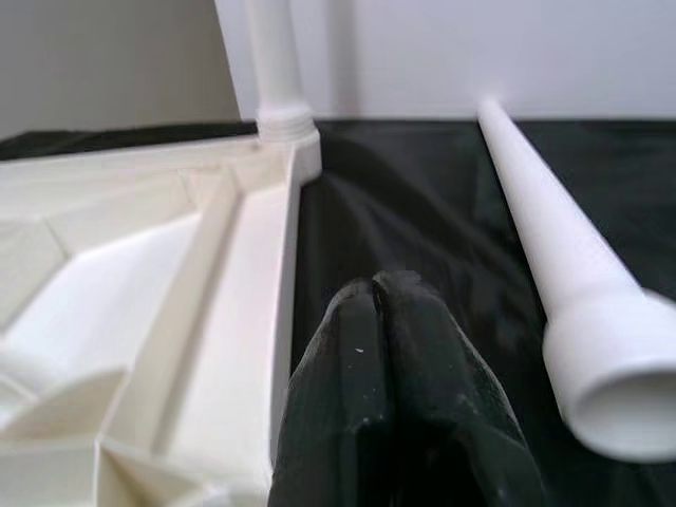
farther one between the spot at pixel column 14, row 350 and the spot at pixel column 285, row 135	the spot at pixel column 285, row 135
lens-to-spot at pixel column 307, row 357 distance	0.071 m
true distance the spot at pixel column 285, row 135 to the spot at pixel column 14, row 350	0.243 m
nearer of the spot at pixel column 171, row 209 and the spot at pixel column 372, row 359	the spot at pixel column 372, row 359
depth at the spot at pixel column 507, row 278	0.242 m
